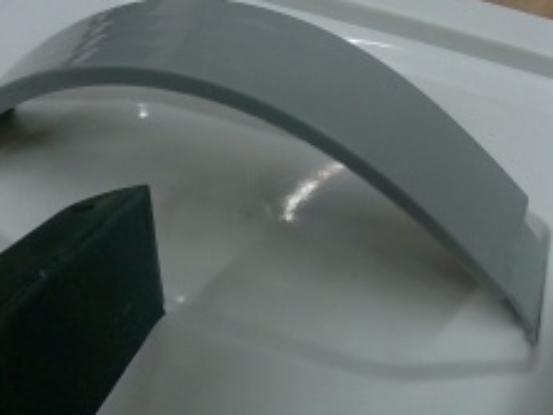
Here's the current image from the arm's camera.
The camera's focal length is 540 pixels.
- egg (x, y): not in the image
